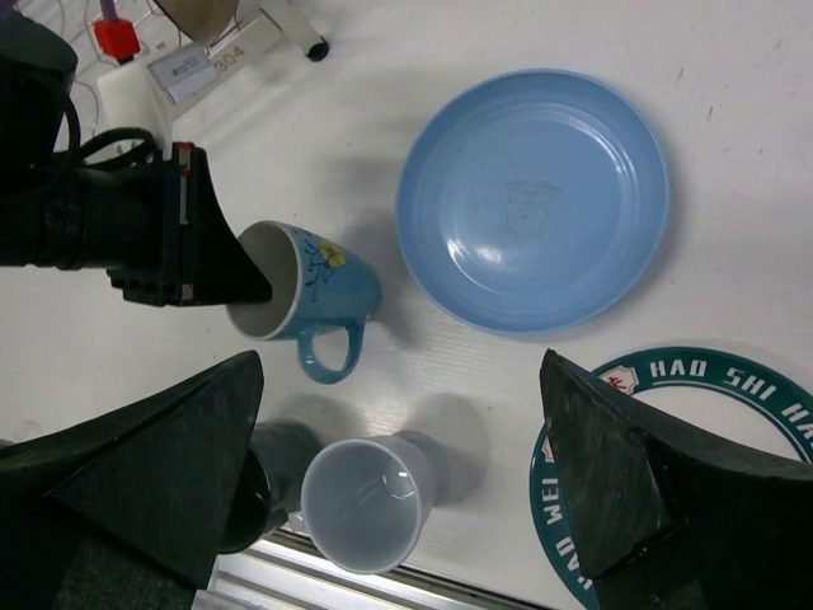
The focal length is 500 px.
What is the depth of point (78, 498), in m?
0.070
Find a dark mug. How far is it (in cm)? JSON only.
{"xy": [283, 447], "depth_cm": 38.9}
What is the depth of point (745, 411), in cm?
32.5
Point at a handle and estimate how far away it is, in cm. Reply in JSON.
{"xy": [318, 371], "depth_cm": 35.0}
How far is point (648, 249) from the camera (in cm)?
34.1
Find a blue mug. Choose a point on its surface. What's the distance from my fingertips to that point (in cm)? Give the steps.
Where the fingertips would meet: pixel (398, 365), depth ~ 14.9 cm
Blue mug: pixel (325, 289), depth ~ 34.4 cm
Forward = object depth - fingertip depth = 34.4 - 14.9 = 19.5 cm
Right of the fingertips ~ -5.7 cm
Down from the fingertips ~ -2.8 cm
Straight-line distance = sqrt(forward**2 + right**2 + down**2) = sqrt(19.5**2 + (-5.7)**2 + (-2.8)**2) = 20.5 cm
